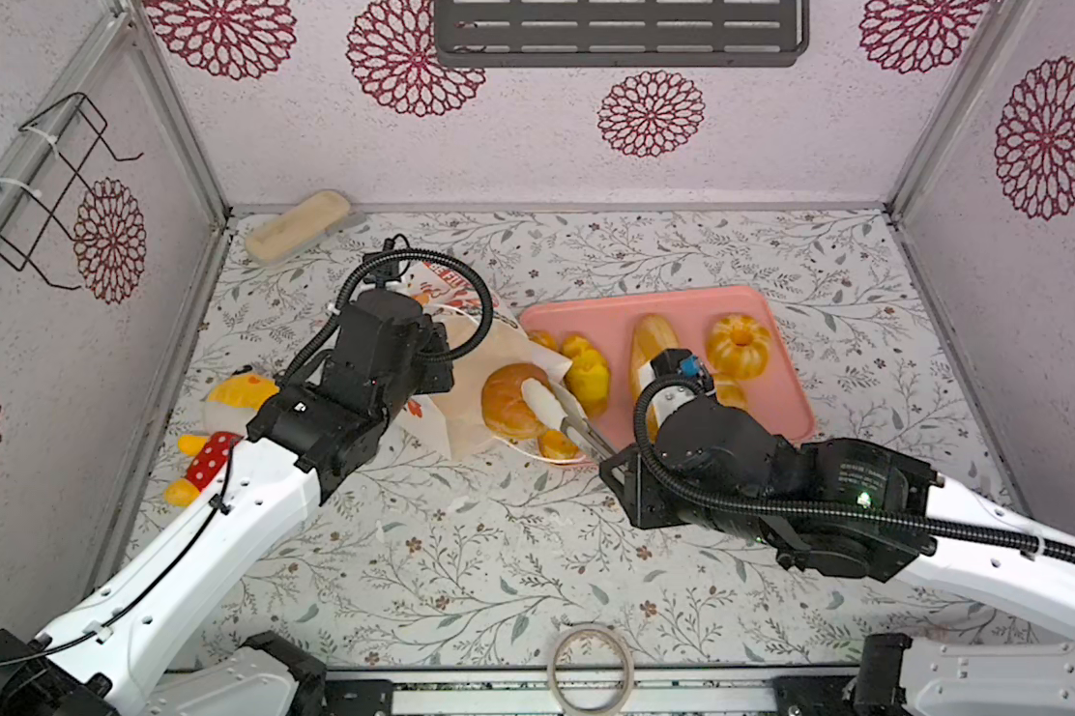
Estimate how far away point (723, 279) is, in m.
1.16
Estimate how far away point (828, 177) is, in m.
1.25
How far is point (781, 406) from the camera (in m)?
0.99
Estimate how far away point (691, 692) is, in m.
0.78
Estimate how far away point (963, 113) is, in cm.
110.4
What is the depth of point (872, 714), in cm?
66.6
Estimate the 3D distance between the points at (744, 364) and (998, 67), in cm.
56.4
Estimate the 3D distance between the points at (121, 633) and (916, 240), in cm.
126.5
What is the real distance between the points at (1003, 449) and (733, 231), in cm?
49.6
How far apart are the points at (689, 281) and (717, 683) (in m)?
0.57
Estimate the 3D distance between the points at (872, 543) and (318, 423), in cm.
39.1
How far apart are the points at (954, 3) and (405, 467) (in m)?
0.99
